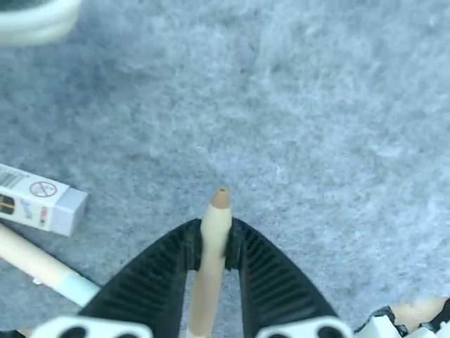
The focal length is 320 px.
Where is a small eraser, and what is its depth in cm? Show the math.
Position in the image: (35, 201)
Opposite edges: (30, 226), (45, 177)
Apparent size = sqrt((45 - 30)**2 + (226 - 177)**2) = 51 px
True size ~ 2.2 cm
Depth = focal length * true size / apparent size = 320 * 2.2 / 51 = 13.8 cm
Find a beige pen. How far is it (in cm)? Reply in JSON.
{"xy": [218, 217], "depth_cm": 11.6}
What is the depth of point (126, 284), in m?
0.09
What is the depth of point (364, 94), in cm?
13.2
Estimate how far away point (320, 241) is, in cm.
16.3
